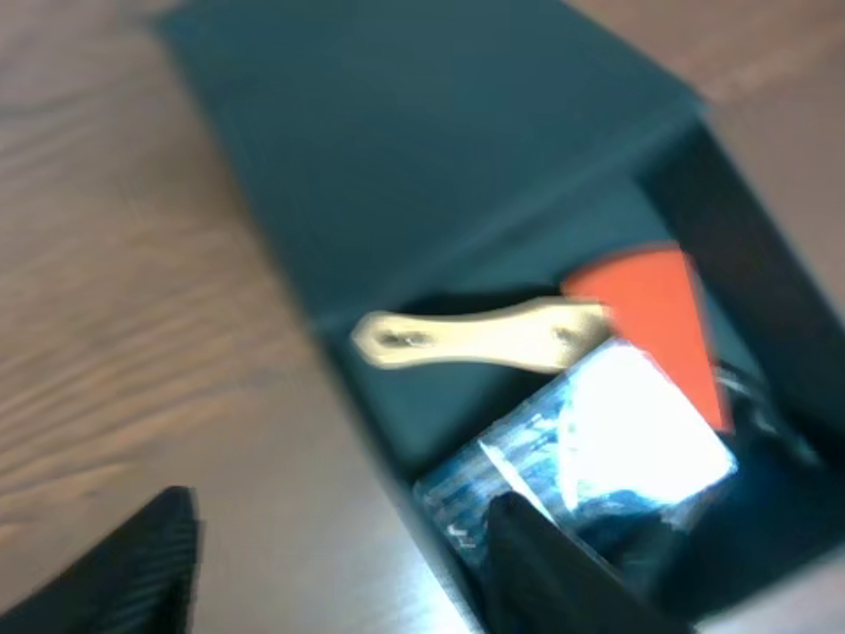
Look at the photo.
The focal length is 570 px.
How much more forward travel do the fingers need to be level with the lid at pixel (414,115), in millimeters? around 232 millimeters
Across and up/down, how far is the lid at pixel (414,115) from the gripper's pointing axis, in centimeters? 3.5 centimeters to the right; 3.7 centimeters up
